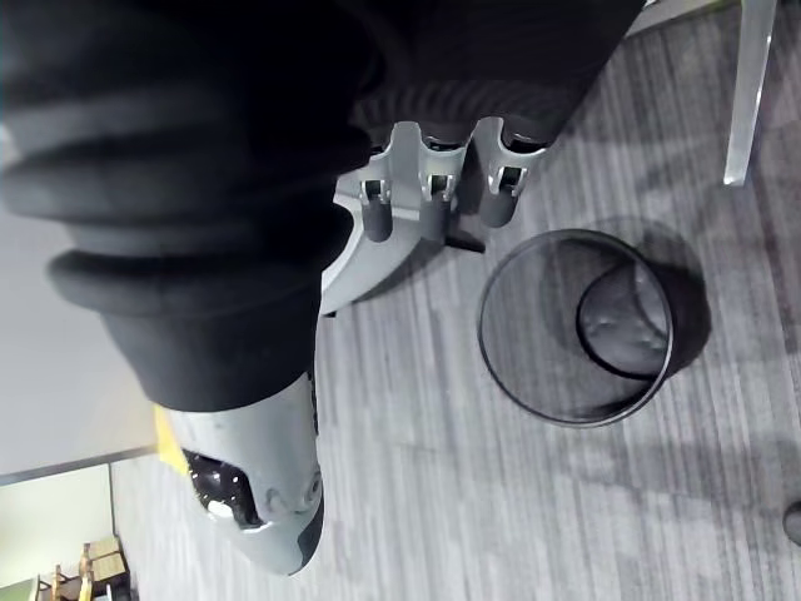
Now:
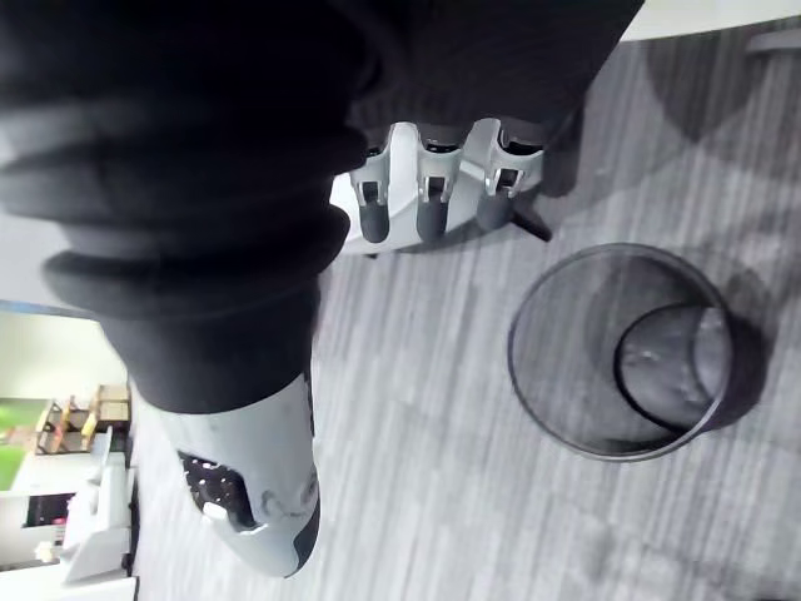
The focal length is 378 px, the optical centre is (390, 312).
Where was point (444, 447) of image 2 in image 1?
[461, 474]
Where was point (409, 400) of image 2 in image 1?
[412, 439]
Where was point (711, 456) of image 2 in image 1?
[694, 390]
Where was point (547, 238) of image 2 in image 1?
[482, 249]
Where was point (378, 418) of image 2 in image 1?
[388, 470]
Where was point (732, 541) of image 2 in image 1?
[744, 461]
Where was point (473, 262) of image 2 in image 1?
[426, 290]
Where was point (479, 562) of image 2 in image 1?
[535, 577]
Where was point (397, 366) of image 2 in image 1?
[389, 411]
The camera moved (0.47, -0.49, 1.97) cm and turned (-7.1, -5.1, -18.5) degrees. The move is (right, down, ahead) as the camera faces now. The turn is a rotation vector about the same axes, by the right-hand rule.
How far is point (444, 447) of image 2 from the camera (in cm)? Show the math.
Same point in image 1: (461, 474)
Lens distortion: small
Without the rotation = (461, 474) rotated by (7.1, 5.1, 18.5) degrees = (445, 442)
Disparity in y = 442 − 447 = -5 px, too small to triangulate
Estimated depth ≈ 86.3 cm
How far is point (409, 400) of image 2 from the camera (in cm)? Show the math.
Same point in image 1: (412, 439)
Lens distortion: small
Without the rotation = (412, 439) rotated by (7.1, 5.1, 18.5) degrees = (411, 396)
Disparity in y = 396 − 400 = -4 px, too small to triangulate
Estimated depth ≈ 99.0 cm
